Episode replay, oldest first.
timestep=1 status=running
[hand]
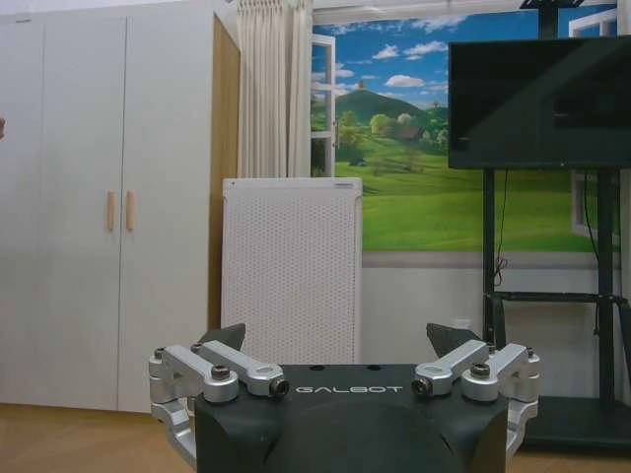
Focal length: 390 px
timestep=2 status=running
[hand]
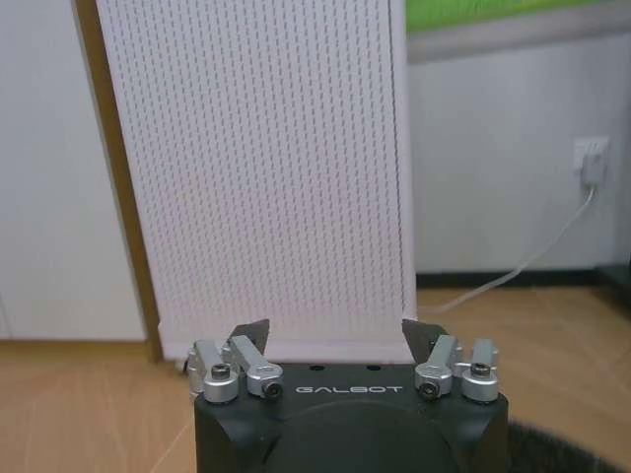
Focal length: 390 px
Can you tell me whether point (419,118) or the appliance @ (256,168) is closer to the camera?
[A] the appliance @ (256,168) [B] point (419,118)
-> A
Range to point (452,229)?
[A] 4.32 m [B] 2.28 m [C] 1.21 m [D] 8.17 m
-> C
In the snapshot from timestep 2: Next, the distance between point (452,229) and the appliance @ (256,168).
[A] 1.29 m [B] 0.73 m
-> B
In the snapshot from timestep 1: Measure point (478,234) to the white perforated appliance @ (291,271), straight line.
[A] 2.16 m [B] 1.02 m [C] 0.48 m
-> B
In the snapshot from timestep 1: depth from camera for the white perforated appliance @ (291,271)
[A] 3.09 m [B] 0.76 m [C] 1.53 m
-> C
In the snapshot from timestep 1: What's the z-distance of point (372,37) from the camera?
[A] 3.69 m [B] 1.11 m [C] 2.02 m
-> C
